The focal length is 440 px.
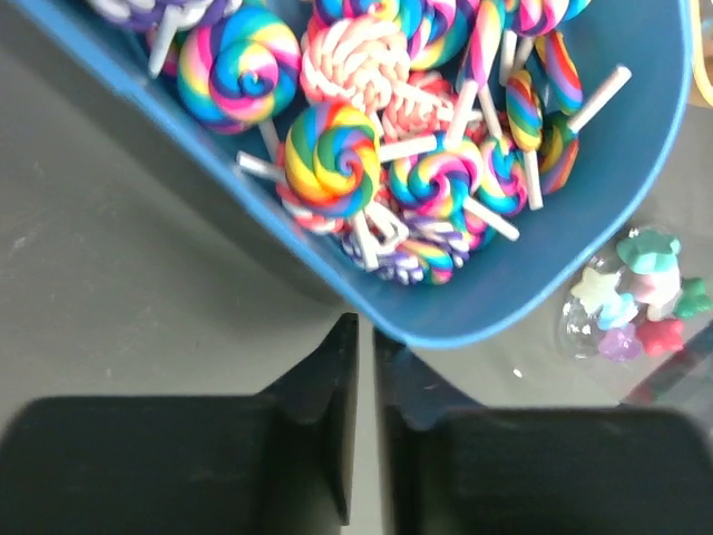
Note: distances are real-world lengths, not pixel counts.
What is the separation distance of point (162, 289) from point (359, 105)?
0.07m

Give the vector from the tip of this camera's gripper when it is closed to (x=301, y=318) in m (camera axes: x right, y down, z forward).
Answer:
(-0.022, -0.002, 0.000)

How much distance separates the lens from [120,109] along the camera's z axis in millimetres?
99

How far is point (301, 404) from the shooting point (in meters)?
0.07

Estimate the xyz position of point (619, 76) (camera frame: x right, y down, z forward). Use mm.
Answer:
(65, -49, 109)

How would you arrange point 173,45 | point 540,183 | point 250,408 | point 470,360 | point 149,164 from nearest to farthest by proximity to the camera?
1. point 250,408
2. point 173,45
3. point 149,164
4. point 540,183
5. point 470,360

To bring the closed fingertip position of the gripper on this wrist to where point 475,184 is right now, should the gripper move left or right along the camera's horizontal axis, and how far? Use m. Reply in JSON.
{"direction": "right", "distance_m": 0.030}

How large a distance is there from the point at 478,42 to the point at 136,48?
7.5 centimetres

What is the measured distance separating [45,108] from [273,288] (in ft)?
0.24

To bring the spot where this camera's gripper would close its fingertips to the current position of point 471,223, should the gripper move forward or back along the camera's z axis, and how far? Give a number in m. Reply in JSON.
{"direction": "back", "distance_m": 0.022}

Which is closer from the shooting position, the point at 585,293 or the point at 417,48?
the point at 417,48

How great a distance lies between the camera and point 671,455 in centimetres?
3.1

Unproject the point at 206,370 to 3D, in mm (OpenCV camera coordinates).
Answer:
(-51, 34, 143)

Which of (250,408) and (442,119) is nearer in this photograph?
(250,408)

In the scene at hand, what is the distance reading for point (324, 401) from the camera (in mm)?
75

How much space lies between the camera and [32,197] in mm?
100

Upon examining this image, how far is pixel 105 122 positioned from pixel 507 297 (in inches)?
4.39

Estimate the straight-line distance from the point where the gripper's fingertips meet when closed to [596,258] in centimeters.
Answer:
12.2

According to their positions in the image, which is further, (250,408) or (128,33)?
(128,33)

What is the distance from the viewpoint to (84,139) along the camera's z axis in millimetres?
99

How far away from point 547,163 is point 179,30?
4.04 inches

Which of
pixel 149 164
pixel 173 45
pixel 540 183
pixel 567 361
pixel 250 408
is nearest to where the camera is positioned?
pixel 250 408

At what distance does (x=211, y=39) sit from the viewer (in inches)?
3.25

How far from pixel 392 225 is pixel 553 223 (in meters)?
0.05

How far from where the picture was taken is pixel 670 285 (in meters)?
0.20

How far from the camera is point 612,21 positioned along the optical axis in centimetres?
10.7

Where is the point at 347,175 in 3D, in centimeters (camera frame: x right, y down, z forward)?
(-0.3, -2.1, 10.0)
